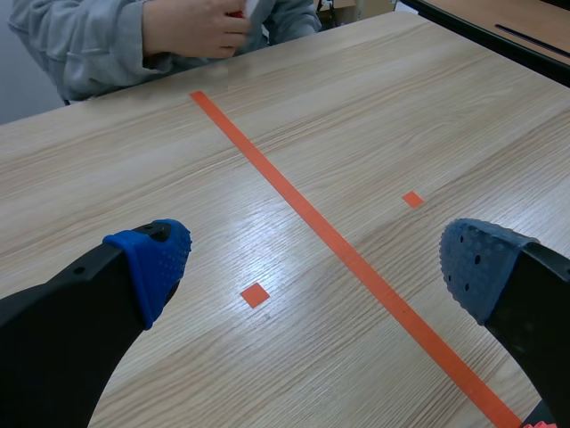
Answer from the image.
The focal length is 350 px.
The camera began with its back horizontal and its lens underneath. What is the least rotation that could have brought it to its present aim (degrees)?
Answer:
37
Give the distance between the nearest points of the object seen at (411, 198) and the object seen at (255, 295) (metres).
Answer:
0.192
